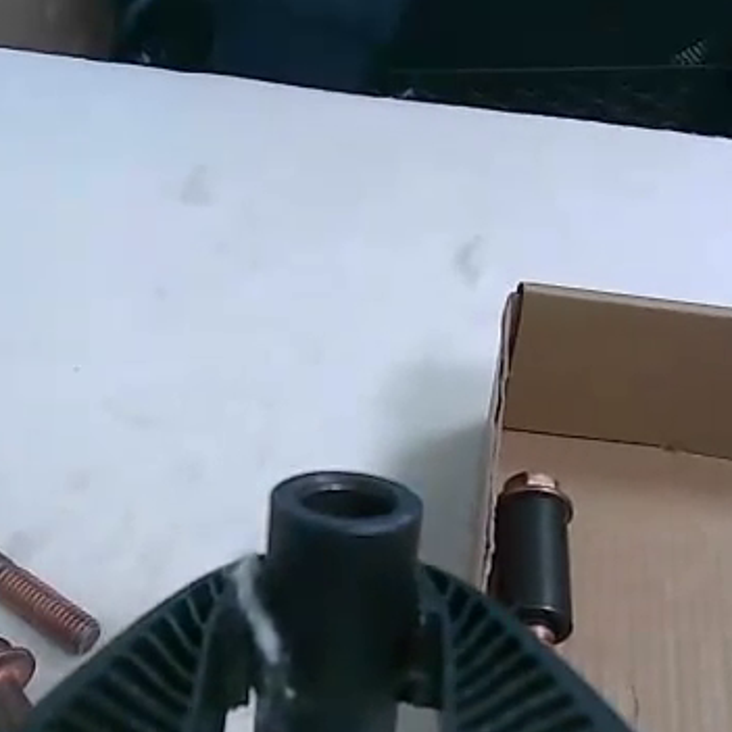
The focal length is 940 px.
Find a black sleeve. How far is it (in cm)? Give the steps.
Pixel: (338, 528)
Edges: (246, 627), (419, 630)
Size in the image = √((419 − 246)² + (630 − 627)²) = 173 px
Real size ≈ 2.2 cm
Distance = focal length × real size / size in the image = 940 × 2.2 / 173 = 12.0 cm
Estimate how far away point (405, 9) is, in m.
0.594
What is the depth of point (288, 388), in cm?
34.6
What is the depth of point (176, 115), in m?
0.493
